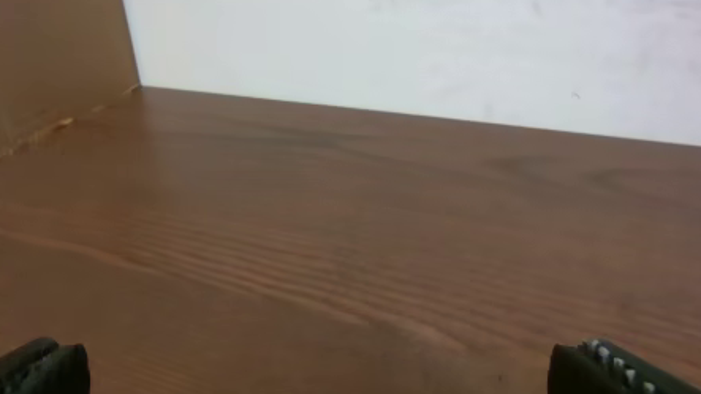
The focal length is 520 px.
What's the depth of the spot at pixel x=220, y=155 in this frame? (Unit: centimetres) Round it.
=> approximately 55 centimetres
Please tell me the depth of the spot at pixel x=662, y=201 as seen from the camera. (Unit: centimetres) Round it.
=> approximately 47 centimetres
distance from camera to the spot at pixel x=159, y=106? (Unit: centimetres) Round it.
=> approximately 68 centimetres
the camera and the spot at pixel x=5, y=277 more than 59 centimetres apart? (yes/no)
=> no
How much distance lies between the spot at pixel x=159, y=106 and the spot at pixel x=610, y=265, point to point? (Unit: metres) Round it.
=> approximately 0.56 metres
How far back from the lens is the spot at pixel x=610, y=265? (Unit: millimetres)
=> approximately 396 millimetres
